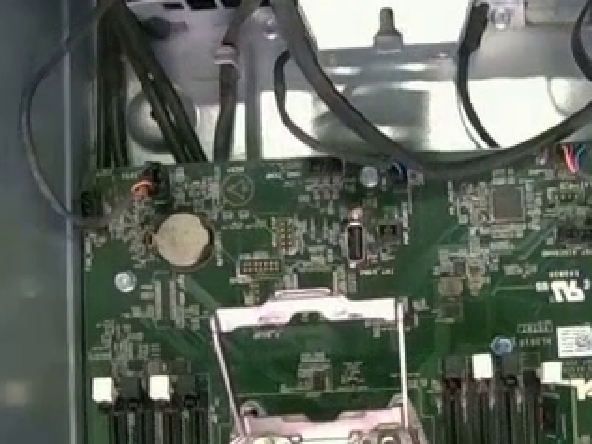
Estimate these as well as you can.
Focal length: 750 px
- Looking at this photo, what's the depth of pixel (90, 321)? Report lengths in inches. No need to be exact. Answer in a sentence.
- The camera is separated from pixel (90, 321) by 11 inches.
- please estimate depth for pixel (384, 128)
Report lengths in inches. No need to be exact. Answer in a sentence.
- From the viewpoint of this photo, pixel (384, 128) is 12 inches away.
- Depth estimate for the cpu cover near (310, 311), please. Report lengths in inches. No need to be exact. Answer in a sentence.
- The distance from the camera to the cpu cover near (310, 311) is 11 inches.
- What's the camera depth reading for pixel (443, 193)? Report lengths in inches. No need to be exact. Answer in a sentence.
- The distance between the lens and pixel (443, 193) is 11 inches.
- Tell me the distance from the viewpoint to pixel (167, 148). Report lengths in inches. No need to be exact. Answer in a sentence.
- The camera sees pixel (167, 148) at a depth of 12 inches.
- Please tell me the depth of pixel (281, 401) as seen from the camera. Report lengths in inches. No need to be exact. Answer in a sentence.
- Pixel (281, 401) lies at roughly 11 inches from the camera.
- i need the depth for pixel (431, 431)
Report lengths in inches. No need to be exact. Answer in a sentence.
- The distance between the lens and pixel (431, 431) is 10 inches.
